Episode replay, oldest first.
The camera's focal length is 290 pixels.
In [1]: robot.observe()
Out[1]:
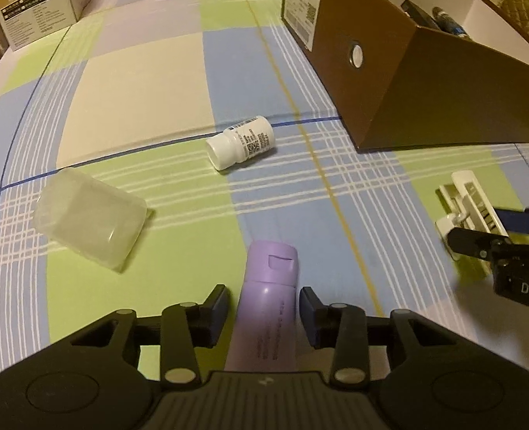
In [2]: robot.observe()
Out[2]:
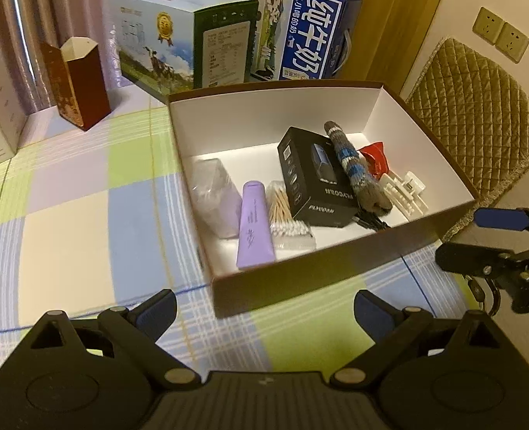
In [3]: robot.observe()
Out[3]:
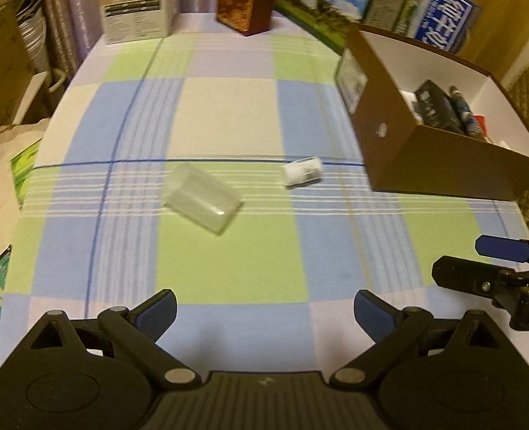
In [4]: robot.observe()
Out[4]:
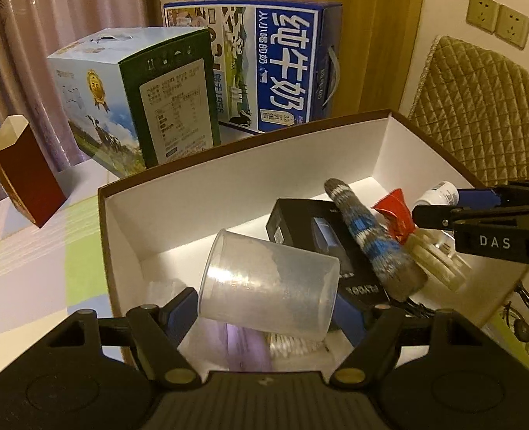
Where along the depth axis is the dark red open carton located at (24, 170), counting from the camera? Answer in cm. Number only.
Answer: 28.8
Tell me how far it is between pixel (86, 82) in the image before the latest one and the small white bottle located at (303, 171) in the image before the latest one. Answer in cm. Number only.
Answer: 39.2
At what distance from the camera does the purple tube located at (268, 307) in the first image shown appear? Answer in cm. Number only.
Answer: 13.7
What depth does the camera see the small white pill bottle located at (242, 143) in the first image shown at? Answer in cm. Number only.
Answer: 19.8
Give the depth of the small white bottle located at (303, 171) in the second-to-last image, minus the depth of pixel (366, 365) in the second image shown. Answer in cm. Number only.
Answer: 26.4
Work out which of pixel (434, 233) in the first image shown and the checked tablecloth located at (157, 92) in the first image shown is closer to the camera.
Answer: pixel (434, 233) in the first image shown
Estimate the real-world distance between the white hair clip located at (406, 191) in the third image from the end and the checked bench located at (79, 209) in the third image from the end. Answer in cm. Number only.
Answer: 46.1
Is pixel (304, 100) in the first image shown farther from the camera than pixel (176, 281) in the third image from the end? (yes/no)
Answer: no
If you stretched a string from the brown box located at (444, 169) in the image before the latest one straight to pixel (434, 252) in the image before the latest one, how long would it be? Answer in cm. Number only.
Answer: 10.5
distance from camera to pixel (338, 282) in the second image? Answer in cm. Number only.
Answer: 33.6
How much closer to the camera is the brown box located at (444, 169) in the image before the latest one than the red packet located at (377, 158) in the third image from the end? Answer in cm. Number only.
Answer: 11.1
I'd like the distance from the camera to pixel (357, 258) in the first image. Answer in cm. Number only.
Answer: 18.6
